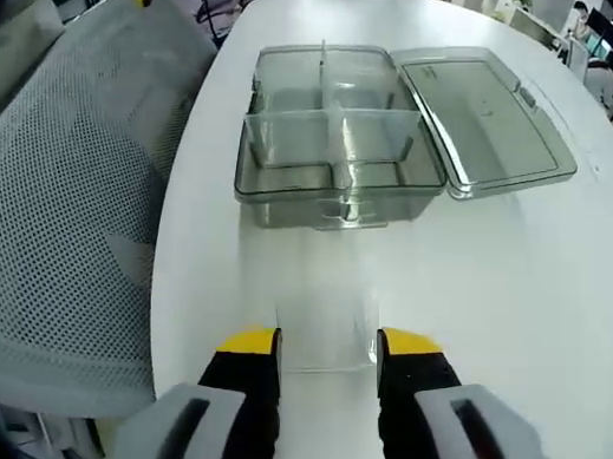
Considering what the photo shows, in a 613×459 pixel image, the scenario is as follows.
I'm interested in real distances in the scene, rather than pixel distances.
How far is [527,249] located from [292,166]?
21.0 centimetres

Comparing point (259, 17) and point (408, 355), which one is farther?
point (259, 17)

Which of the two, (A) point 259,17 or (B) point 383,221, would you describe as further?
(A) point 259,17

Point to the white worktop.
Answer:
(537, 274)

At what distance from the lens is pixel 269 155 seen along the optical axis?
17.0 cm

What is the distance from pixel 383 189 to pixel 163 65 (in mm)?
289

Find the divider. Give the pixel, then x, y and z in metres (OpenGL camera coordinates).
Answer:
[326, 327], at (0.011, -0.058, -0.139)

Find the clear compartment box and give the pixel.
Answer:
[337, 156]

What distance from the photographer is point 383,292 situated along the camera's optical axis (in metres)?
0.146

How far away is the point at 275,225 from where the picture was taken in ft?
0.534

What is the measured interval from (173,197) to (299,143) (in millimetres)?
109

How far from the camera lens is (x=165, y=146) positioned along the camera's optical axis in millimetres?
223

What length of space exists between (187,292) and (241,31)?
0.399 meters

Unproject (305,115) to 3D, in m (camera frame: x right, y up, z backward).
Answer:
(-0.001, 0.067, -0.136)

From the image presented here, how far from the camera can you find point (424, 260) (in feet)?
0.499

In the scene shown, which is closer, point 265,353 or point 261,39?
point 265,353

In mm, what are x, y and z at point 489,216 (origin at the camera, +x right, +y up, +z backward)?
(148, 9, -163)

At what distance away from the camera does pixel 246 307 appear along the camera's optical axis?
14.5cm

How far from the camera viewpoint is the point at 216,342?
13.6 cm

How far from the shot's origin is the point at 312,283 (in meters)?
0.150
